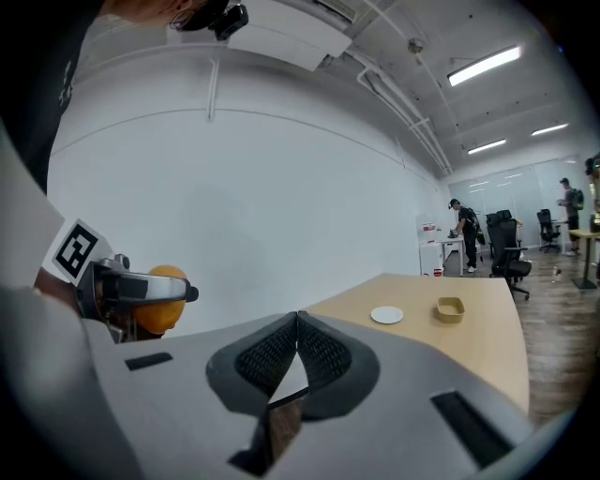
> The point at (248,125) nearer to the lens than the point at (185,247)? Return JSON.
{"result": false}
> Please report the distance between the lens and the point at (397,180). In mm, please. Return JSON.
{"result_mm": 1529}
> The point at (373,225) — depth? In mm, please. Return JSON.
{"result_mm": 1169}
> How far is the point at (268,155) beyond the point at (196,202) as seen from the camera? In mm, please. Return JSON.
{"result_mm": 191}
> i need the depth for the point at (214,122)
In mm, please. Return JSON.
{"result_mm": 612}
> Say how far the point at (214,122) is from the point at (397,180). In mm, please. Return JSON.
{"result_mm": 1978}
